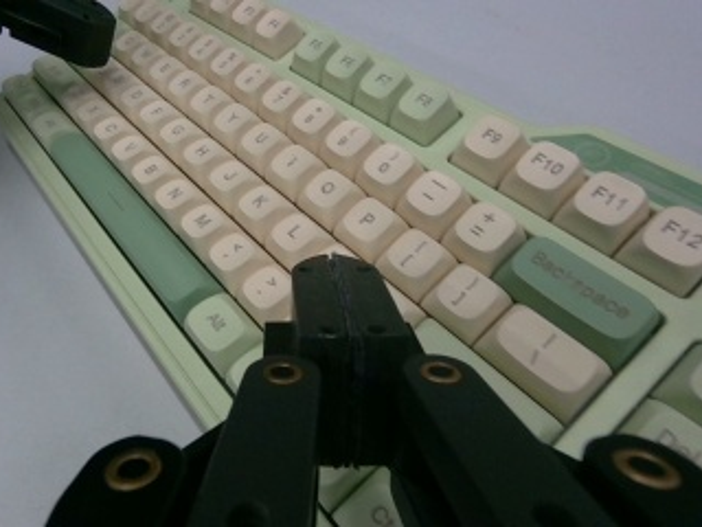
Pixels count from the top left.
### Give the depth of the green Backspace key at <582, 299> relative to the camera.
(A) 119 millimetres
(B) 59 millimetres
(A) 119 millimetres

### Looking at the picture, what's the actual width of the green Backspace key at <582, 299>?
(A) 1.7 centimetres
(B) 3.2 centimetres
(A) 1.7 centimetres

